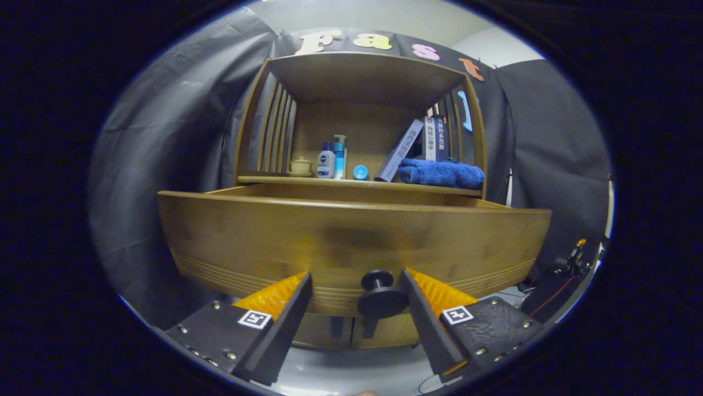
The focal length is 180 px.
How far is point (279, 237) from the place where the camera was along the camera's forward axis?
0.136 m

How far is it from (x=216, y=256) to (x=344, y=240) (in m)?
0.140

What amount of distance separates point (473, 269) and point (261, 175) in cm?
48.0

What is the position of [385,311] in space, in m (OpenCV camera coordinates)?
(0.023, 0.094, 0.116)

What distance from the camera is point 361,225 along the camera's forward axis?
0.445ft

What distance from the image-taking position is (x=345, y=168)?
607 mm

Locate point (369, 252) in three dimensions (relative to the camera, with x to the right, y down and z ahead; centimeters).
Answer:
(1.1, 4.4, 14.0)

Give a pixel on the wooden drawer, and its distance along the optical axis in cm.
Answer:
[340, 236], 13.7 cm

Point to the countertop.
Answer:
[263,179]

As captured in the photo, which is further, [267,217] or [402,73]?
[402,73]

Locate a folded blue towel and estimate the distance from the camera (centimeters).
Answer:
(442, 173), 31.6 centimeters

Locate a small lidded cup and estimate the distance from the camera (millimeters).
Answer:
(301, 165), 554 millimeters

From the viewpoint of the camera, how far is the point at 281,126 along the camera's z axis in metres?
0.507

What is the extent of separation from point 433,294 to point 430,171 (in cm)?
27.8

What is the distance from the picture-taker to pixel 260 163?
1.357ft

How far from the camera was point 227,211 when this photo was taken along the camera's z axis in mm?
131

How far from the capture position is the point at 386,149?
2.126 ft

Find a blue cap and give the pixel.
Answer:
(360, 172)

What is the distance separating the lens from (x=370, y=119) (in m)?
0.632

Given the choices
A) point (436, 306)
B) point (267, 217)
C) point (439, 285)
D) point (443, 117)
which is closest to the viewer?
point (436, 306)

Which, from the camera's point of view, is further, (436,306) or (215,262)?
(215,262)

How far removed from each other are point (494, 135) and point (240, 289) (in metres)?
1.221
